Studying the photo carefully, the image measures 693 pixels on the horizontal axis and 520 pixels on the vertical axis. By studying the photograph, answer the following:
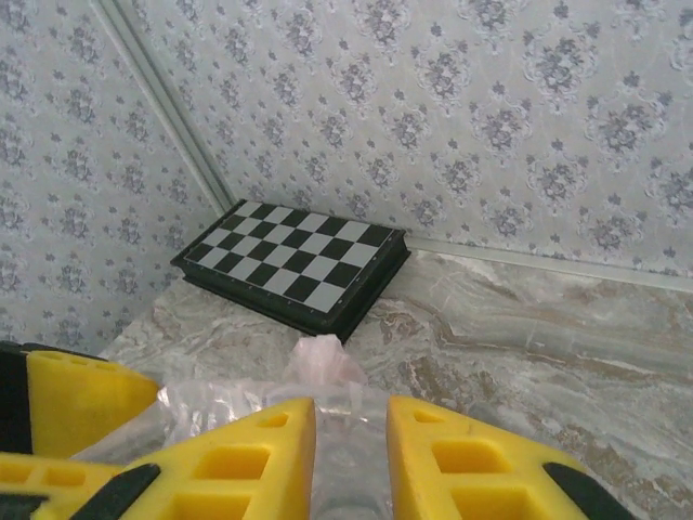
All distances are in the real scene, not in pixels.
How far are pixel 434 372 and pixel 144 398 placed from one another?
31.3 centimetres

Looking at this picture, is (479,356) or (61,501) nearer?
(61,501)

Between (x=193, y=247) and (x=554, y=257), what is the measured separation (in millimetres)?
556

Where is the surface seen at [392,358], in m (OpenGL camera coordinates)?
(0.051, -0.111, -0.483)

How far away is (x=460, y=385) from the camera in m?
0.434

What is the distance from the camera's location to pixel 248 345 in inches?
22.29

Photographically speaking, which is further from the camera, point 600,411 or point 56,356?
point 600,411

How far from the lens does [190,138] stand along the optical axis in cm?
75.5

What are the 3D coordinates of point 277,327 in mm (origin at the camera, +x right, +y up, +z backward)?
(-95, -91, -574)

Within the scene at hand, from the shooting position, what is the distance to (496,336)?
46.3cm

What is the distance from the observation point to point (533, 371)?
0.421m

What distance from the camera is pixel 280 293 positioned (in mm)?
562

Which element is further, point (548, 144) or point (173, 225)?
point (173, 225)

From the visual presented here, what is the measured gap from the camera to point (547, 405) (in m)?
0.392

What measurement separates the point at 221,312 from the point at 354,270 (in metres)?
0.224

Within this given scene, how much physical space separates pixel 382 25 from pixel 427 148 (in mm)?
151

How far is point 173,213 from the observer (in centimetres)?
77.3

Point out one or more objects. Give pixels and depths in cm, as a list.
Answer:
- chequered board (293,260): 60.5 cm
- bag (206,407): 15.7 cm
